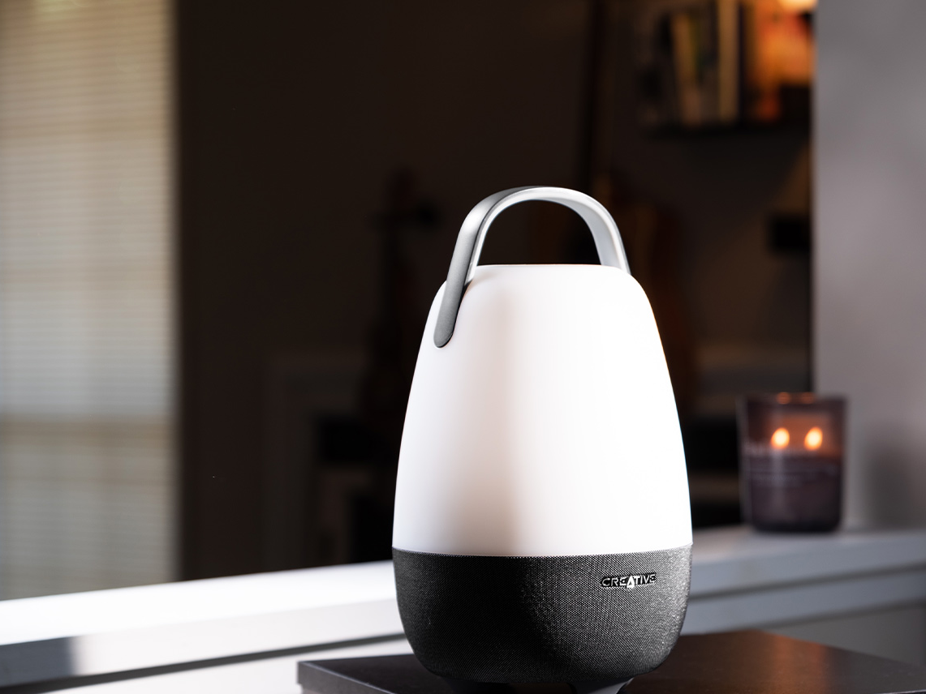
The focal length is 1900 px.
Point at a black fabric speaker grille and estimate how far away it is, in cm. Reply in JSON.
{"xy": [541, 614], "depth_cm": 87.3}
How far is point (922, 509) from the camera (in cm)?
143.2
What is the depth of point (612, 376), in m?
0.888
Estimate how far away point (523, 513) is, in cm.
86.9
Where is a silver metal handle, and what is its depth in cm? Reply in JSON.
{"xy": [485, 221], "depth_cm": 91.1}
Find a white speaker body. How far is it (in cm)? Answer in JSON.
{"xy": [541, 473], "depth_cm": 87.3}
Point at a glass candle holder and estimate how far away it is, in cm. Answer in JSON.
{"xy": [791, 461], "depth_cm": 137.6}
